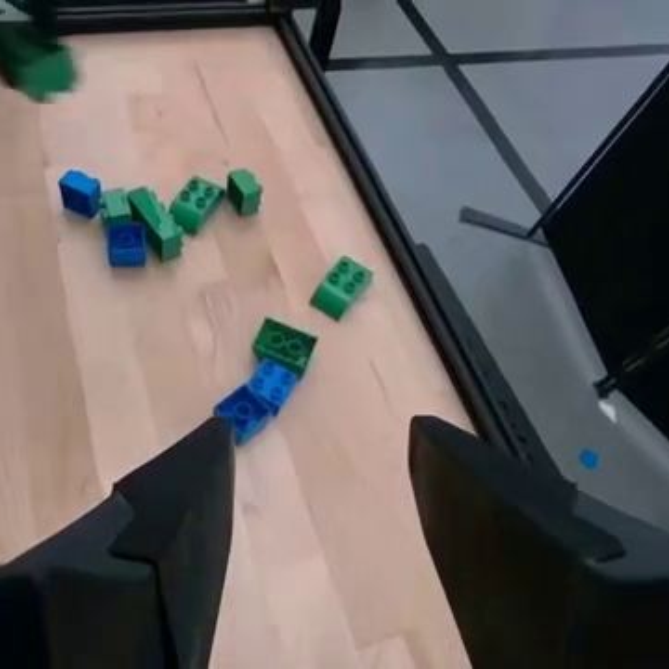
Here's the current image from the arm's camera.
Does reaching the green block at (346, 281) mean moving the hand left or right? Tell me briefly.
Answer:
Should be right.
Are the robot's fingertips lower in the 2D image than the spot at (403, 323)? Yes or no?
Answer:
Yes.
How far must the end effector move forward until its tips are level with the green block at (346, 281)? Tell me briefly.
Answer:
The green block at (346, 281) is 42.9 cm ahead.
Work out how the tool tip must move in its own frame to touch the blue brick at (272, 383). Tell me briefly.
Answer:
Shift 0.9 cm left, 14.2 cm down and 33.5 cm forward.
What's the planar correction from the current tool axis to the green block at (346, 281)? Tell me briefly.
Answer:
Go 5.7 cm right and 8.5 cm down.
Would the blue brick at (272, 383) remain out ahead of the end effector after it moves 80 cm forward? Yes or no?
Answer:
No.
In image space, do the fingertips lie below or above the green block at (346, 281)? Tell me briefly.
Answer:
In the image, the fingertips are below the green block at (346, 281).
